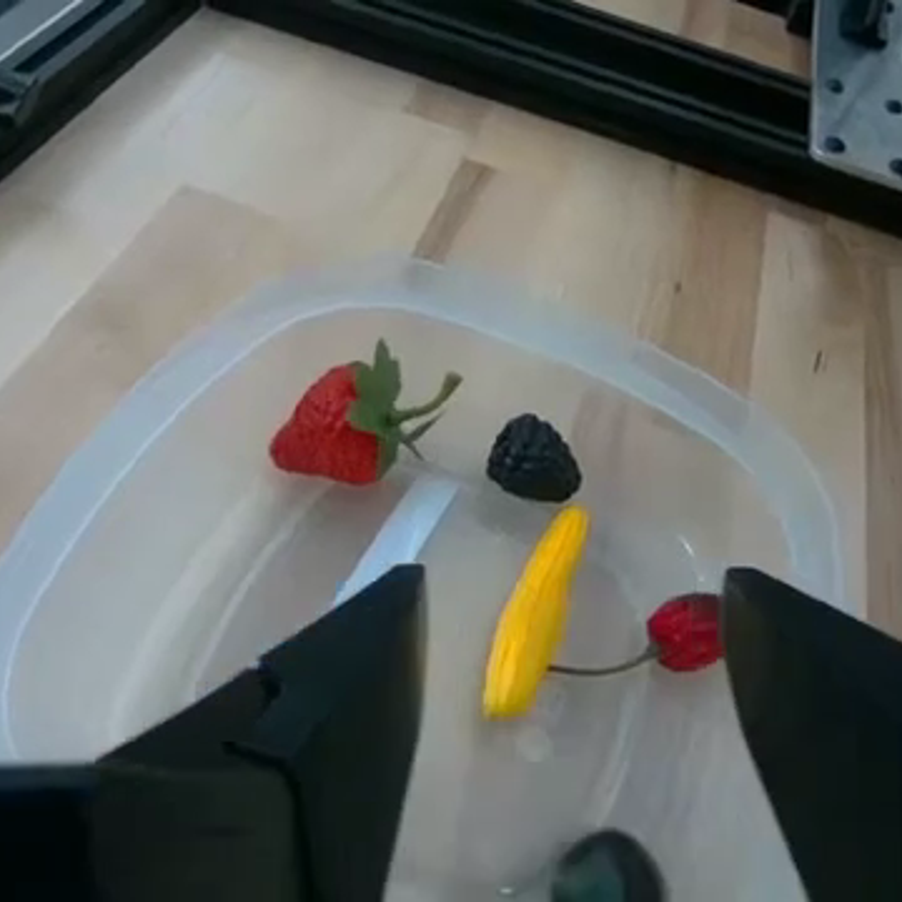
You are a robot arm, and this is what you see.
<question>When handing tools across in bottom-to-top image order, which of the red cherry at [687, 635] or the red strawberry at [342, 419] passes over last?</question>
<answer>the red strawberry</answer>
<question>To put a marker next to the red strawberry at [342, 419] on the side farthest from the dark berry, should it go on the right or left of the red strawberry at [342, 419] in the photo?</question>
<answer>left</answer>
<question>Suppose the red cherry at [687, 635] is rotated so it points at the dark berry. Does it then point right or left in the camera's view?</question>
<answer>left</answer>
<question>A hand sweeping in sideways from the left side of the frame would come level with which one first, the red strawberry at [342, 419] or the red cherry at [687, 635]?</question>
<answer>the red strawberry</answer>
